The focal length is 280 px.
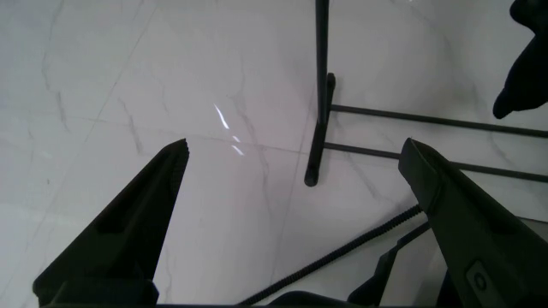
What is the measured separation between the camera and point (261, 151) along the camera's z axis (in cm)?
91.8

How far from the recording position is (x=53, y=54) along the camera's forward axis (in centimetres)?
122.3

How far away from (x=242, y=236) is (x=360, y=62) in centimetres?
72.7

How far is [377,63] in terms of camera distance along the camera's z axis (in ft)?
3.236

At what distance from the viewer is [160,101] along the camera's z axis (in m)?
1.048

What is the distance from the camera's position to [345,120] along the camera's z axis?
0.920m

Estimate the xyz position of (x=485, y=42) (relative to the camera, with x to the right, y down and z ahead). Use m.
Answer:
(0.744, -0.396, 0.956)

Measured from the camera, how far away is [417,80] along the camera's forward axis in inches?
36.92

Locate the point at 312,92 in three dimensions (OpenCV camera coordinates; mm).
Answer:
(143, -221, 977)

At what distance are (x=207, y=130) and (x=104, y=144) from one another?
1.258 ft

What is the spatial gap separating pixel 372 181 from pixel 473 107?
0.416m

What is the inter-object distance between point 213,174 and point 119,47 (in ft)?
2.482

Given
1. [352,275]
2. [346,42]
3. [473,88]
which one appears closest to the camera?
[352,275]

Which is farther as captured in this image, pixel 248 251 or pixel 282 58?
pixel 282 58

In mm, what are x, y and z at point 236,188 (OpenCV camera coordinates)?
(-109, 103, 880)

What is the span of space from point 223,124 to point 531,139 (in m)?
0.953

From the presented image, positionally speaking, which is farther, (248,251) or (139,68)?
(139,68)

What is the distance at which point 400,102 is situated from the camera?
91.7cm

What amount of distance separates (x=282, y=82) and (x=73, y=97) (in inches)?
33.18

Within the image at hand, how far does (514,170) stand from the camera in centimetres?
78.3

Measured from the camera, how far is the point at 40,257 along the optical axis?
874 mm

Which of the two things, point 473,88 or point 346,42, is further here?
point 346,42

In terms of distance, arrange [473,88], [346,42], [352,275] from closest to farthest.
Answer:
[352,275]
[473,88]
[346,42]
